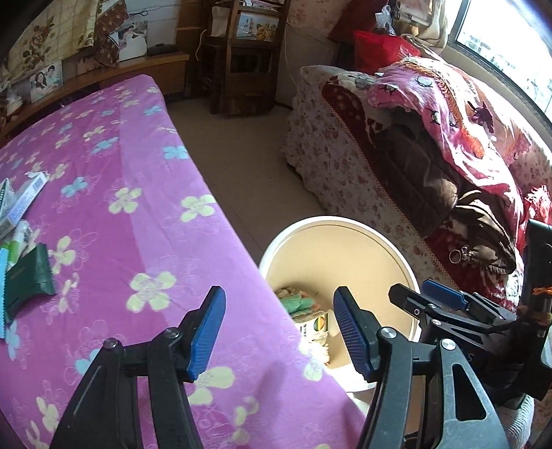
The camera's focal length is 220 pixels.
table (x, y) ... (136,239)
